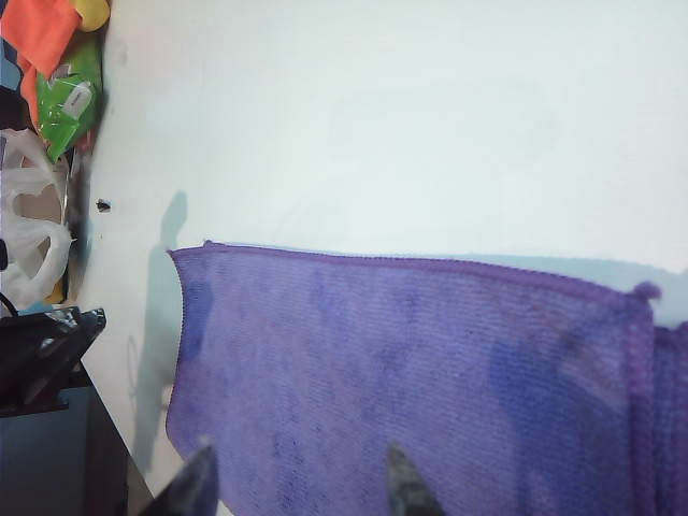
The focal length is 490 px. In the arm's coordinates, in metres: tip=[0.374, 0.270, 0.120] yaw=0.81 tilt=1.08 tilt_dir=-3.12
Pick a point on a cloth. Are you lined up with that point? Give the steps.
Cloth: at (507, 376)
Where the gripper would land if lowered straight down: (527, 412)
Offset right in the image ≈ -0.006 m
Offset up in the image ≈ 0.009 m
Image right, in the arm's axes = (cos(yaw), sin(yaw)) = (cos(0.81), sin(0.81)) = (0.689, 0.724)
Image up, in the arm's axes = (-sin(yaw), cos(yaw)) = (-0.724, 0.689)
Move = offset right × image right + offset up × image up = -0.006 × (0.689, 0.724) + 0.009 × (-0.724, 0.689) = (-0.011, 0.002) m
Goal = tip + move = (0.374, 0.270) + (-0.011, 0.002) = (0.363, 0.272) m
Length of the move = √((-0.011)² + 0.002²) = 0.011 m
Lined up (within 0.02 m)? 0.011 < 0.02, so yes
